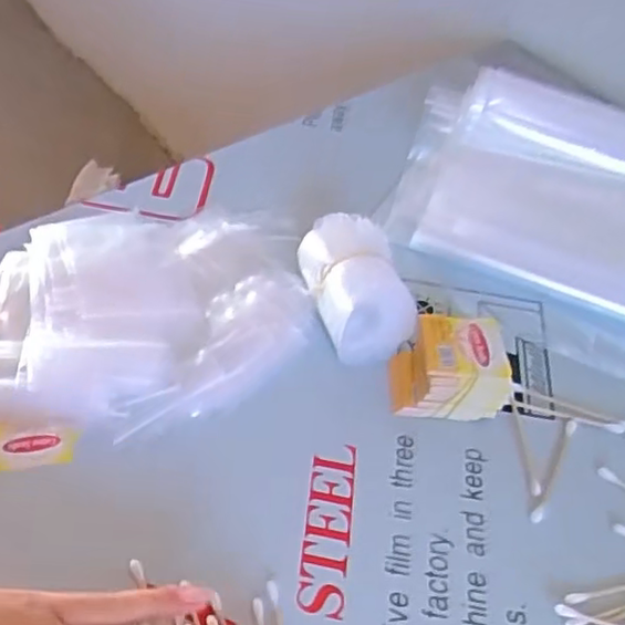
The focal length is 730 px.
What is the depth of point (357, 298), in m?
0.404
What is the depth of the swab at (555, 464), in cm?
38.9
